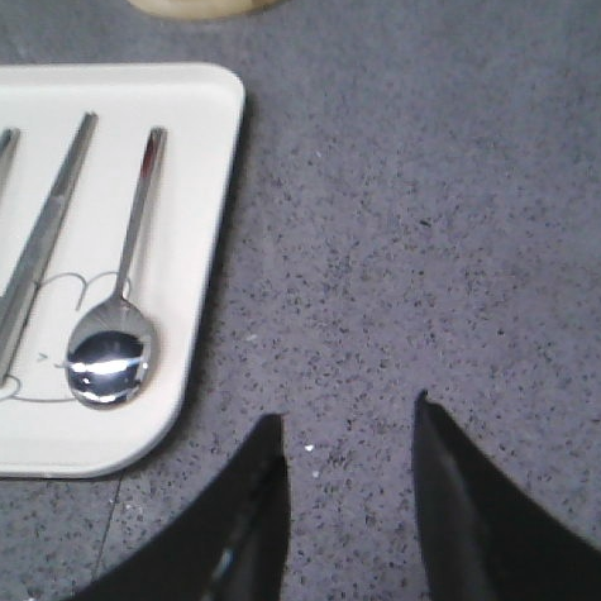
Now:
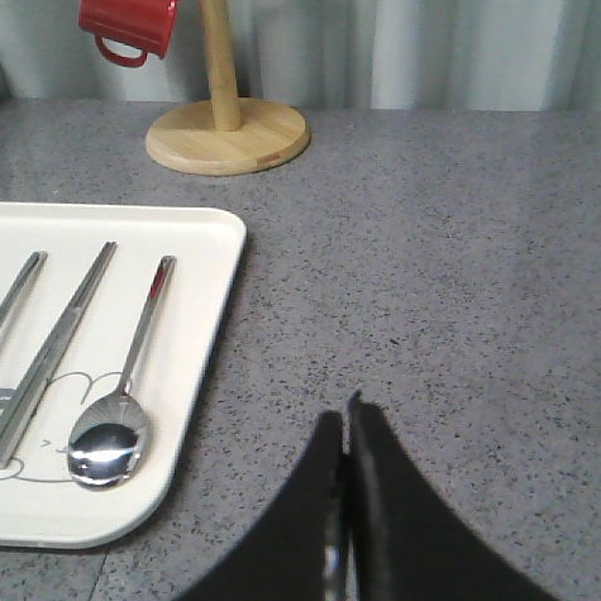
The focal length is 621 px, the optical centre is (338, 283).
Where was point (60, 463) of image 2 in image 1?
[60, 380]
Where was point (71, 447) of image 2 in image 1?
[70, 360]
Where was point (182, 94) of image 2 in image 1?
out of view
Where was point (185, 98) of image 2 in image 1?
out of view
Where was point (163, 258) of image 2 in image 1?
[152, 130]
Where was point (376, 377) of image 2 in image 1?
[406, 267]
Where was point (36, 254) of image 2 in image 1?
[7, 132]
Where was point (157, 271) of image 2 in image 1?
[147, 146]
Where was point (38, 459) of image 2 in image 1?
[36, 376]
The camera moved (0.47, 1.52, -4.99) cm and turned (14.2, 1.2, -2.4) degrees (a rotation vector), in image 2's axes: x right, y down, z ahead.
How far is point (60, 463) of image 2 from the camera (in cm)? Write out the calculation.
In image 1: (60, 380)
Lens distortion: small
Corrected for the turn = (60, 380) rotated by (-14.2, -1.2, 2.4) degrees = (16, 536)
Parallax in y = 536 - 463 = 73 px
Pixels from centre = 536 - 283 = 253 px
Depth = (focal length * move down - pixels from centre * move ahead) / parallax = (621 * 1.52 - 253 * (-4.99)) / 73 = (943.92 - (-1262.47)) / 73 = 2206.39 / 73 = 30.2 cm
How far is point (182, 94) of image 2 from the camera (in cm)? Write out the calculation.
In image 1: out of view, so can't triangulate
Depth by eye ~ 66.0 cm
